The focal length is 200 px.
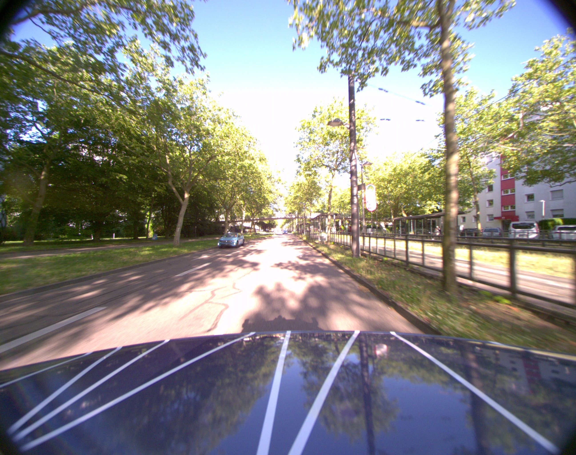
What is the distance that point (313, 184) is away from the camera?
26.1m

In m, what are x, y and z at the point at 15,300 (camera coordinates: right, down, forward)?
(-7.12, 1.85, 5.26)

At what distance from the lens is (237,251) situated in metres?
16.8

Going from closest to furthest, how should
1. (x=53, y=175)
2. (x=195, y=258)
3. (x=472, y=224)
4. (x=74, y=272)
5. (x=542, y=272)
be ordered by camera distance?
(x=542, y=272), (x=74, y=272), (x=195, y=258), (x=53, y=175), (x=472, y=224)

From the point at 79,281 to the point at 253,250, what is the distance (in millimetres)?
11270

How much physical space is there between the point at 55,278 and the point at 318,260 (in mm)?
10338

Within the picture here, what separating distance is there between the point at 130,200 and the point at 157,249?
7514mm

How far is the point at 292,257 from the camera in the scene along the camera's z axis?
12.0 meters

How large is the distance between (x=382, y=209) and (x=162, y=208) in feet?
156

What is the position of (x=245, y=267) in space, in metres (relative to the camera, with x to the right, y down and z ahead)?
(-2.04, 1.75, 9.50)

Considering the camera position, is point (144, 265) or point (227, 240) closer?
point (144, 265)

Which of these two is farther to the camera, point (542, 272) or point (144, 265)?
point (144, 265)

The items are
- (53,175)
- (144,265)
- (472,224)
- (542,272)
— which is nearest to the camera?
(542,272)

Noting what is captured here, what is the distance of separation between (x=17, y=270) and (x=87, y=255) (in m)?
3.49

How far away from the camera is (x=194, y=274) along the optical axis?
26.8 feet

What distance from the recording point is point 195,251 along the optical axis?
1586cm

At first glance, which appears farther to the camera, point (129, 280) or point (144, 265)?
point (144, 265)

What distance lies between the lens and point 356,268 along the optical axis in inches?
273

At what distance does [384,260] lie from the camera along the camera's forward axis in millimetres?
7656

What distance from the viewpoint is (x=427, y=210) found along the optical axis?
135 ft

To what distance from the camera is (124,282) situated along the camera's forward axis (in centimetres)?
730

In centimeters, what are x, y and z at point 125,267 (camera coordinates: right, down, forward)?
(-739, 171, 914)

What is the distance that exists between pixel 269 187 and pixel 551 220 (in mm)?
36417
